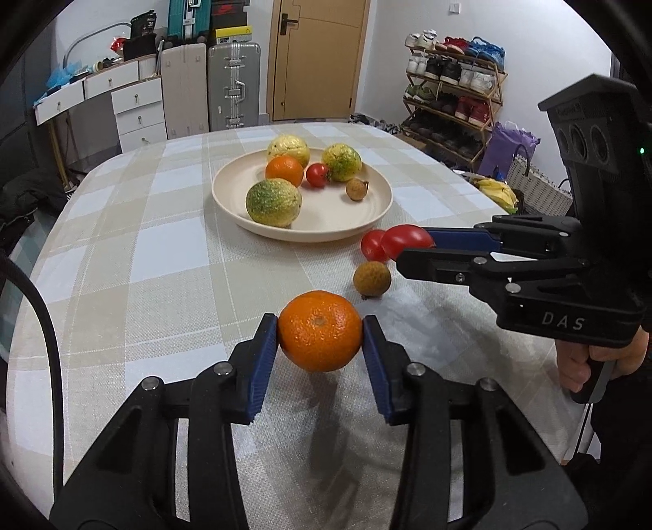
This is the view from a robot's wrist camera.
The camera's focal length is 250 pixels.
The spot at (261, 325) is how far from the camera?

roughly 10.6 centimeters

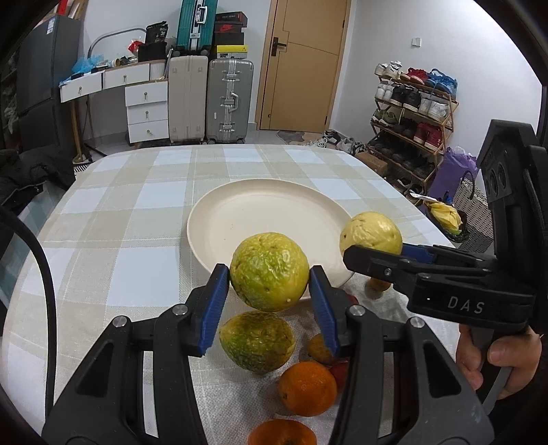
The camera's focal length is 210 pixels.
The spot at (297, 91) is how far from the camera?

roughly 200.7 centimeters

